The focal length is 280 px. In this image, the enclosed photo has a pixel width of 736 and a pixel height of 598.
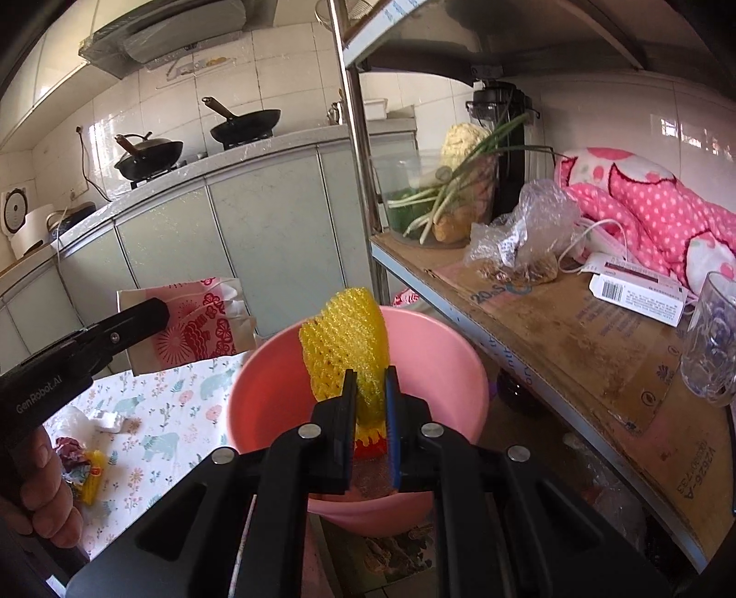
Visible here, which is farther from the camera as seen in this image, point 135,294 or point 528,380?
point 528,380

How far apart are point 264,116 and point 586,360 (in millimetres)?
1209

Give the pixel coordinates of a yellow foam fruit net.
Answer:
[345,345]

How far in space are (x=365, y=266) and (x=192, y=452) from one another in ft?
3.154

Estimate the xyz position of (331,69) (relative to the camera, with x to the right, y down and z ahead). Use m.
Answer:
(-0.203, -1.261, 1.132)

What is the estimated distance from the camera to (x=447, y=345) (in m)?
0.267

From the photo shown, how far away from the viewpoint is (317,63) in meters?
1.090

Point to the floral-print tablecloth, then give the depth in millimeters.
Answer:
[152,428], 235 millimeters

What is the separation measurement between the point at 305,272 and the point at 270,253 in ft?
0.490

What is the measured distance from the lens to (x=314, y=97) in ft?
3.893

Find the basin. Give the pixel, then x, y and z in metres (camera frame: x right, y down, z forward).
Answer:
(432, 349), at (0.066, 0.048, 0.288)

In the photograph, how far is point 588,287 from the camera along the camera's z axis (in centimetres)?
26.8

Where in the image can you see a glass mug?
(709, 340)

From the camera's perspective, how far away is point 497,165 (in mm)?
378

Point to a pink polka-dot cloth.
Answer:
(644,207)

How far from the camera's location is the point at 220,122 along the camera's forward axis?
1072 mm

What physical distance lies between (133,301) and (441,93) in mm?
969

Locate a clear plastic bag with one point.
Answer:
(525, 234)

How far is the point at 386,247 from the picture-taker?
1.599 feet

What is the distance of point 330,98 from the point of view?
1.215 meters

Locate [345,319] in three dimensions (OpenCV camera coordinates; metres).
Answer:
(-0.012, 0.008, 0.143)

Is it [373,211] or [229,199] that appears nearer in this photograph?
[373,211]

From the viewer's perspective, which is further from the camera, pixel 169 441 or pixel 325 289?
pixel 325 289
